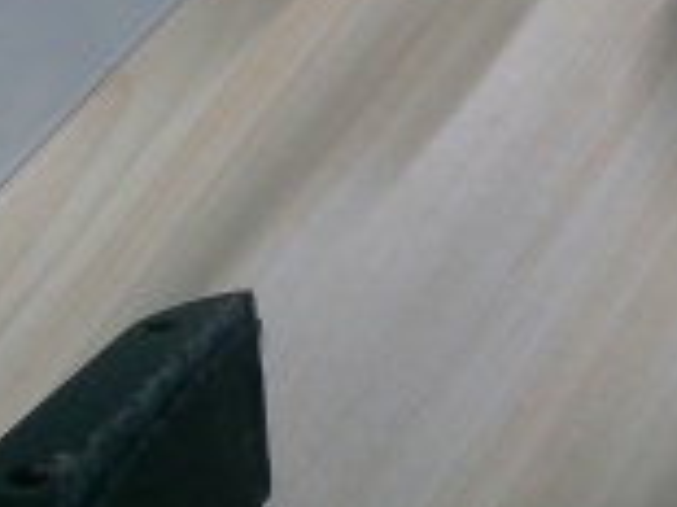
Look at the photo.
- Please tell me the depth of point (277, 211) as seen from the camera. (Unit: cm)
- Roughly 17.9 cm
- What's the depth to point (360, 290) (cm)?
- Roughly 16.9 cm
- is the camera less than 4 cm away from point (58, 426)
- No
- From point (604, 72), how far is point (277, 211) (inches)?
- Roughly 2.7 in
